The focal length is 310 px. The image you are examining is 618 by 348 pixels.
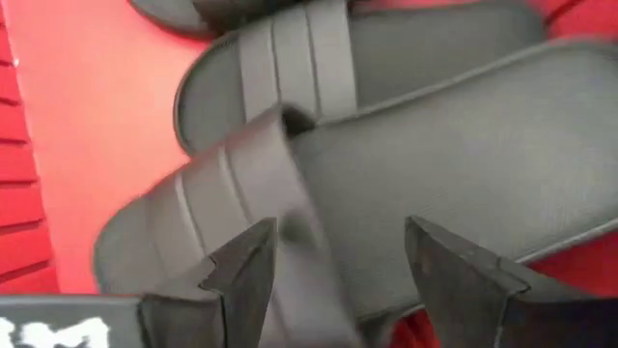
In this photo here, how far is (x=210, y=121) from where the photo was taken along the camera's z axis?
0.22m

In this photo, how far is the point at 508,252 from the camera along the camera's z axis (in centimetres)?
11.8

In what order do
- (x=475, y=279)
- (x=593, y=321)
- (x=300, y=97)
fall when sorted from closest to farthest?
1. (x=593, y=321)
2. (x=475, y=279)
3. (x=300, y=97)

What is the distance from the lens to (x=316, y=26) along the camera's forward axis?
0.18 meters

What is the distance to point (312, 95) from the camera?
0.18 m

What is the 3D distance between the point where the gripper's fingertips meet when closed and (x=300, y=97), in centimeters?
10.2

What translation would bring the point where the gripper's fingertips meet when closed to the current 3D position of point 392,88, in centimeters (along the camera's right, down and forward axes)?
(4.4, -7.5, 9.5)

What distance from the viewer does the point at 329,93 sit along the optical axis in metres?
0.18

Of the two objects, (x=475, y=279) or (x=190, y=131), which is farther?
(x=190, y=131)

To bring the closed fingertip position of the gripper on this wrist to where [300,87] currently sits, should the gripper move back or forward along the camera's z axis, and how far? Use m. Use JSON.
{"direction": "forward", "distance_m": 0.077}

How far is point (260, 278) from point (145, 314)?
0.161ft

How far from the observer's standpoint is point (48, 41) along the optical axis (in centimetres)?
24.4

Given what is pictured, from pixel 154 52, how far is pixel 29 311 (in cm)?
25.2

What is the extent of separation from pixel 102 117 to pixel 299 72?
0.545 ft

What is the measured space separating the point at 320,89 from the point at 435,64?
0.08 metres

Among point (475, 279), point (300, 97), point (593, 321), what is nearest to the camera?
point (593, 321)

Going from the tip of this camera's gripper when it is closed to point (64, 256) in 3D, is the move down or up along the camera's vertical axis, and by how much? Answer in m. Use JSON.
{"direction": "down", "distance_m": 0.044}

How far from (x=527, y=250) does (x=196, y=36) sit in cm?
24.6

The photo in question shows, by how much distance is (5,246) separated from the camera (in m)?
0.21

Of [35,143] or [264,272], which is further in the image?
[35,143]

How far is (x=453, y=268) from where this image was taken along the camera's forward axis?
2.95 inches

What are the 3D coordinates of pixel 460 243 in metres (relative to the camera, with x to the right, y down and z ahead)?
(0.039, 0.018, 0.081)

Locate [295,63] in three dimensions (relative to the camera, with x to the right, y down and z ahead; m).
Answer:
(-0.008, -0.067, 0.186)

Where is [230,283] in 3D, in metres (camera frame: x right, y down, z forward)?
(-0.016, 0.021, 0.061)

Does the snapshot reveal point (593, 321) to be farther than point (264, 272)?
No

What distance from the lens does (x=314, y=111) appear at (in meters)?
0.18

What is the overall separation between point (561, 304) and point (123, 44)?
11.63 inches
